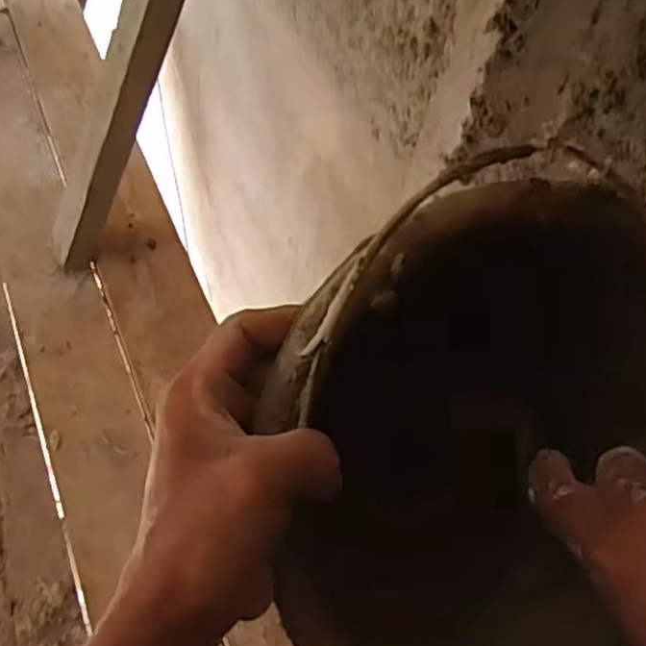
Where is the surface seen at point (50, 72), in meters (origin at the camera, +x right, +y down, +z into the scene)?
(-0.432, -0.393, 1.117)

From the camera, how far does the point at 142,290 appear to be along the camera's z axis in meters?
0.891

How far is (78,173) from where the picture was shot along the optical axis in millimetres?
824

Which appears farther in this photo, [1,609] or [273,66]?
[273,66]

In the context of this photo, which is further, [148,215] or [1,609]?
[148,215]

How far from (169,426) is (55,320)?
0.645 metres

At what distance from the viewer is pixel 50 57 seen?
1.124 metres

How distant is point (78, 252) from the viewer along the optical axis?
0.874 meters

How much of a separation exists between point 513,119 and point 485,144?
5.1 cm

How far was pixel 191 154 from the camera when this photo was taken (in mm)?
1964

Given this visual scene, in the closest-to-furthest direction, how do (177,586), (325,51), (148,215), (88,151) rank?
1. (177,586)
2. (88,151)
3. (148,215)
4. (325,51)

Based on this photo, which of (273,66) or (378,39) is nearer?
(378,39)

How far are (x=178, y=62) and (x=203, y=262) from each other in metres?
0.583

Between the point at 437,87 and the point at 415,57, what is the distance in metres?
0.063

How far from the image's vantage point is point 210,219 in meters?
2.062

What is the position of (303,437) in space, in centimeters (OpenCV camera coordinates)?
(-0.8, 4.2, 26.4)

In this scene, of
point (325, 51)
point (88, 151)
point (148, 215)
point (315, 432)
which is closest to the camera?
point (315, 432)

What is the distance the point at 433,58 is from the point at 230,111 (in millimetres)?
807

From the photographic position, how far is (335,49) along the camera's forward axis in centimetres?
108.8

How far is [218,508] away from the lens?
0.245m

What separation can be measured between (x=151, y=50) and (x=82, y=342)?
34.0 cm

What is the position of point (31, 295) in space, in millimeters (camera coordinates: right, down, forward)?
(-373, -35, 882)

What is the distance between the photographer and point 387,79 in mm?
990
